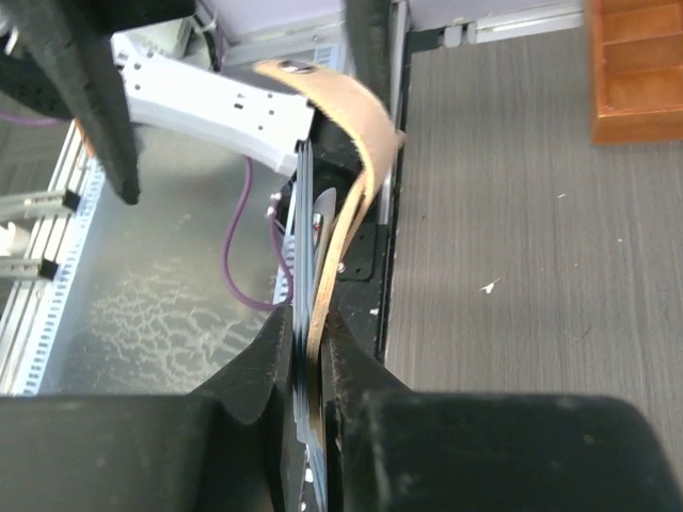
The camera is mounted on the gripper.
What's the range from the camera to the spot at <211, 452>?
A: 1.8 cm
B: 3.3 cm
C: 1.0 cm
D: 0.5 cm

B

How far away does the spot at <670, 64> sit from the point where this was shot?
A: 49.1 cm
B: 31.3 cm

A

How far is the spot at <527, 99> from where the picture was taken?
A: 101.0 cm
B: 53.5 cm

B

